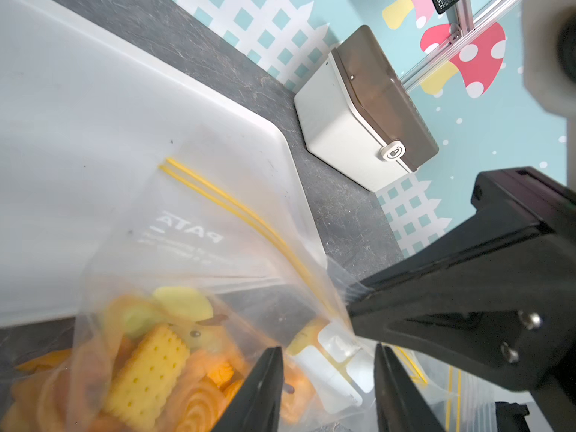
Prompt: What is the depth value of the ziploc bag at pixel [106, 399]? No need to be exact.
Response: Relative to the camera, the ziploc bag at pixel [106, 399] sits at a depth of 12 centimetres.

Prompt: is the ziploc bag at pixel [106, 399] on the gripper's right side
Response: no

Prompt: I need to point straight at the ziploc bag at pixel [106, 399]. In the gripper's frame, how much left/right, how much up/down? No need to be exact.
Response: The alignment correction needed for the ziploc bag at pixel [106, 399] in the end effector's frame is 11 centimetres left and 4 centimetres down.

